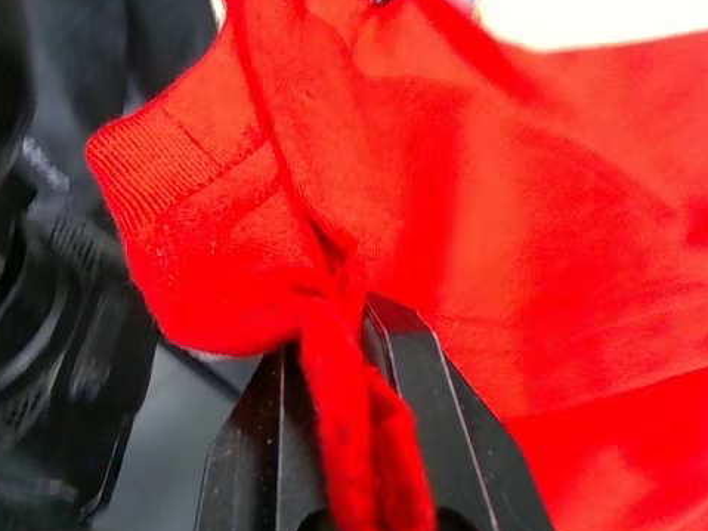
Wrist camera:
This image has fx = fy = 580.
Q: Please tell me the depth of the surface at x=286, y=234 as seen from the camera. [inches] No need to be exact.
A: roughly 3 inches
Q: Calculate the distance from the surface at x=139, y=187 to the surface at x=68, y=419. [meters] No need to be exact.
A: roughly 0.17 meters
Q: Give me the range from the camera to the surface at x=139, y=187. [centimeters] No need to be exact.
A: roughly 9 centimeters
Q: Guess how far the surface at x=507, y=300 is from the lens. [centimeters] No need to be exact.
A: roughly 11 centimeters
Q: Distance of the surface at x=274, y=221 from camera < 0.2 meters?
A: yes
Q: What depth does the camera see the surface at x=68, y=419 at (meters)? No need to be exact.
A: roughly 0.22 meters
